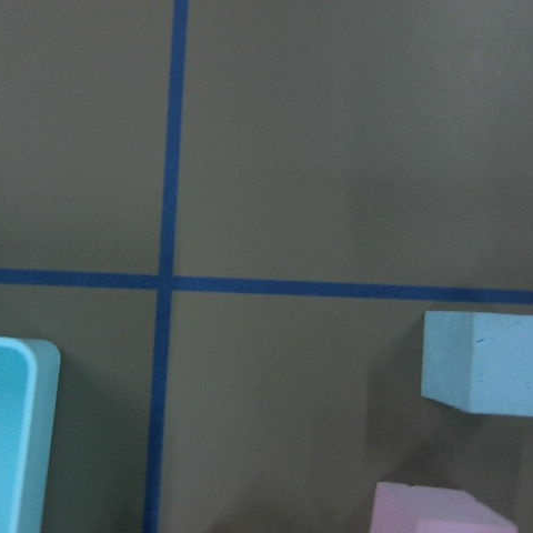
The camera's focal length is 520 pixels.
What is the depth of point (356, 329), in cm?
36.1
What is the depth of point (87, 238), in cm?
34.8
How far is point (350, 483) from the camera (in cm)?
35.4
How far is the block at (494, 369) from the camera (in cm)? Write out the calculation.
Real size ≈ 5.9 cm
Opposite edges: (492, 413), (497, 313)
Apparent size = sqrt((497 - 492)^2 + (413 - 313)^2) = 100 px
Distance = focal length * real size / apparent size = 520 * 5.9 / 100 = 30.7 cm
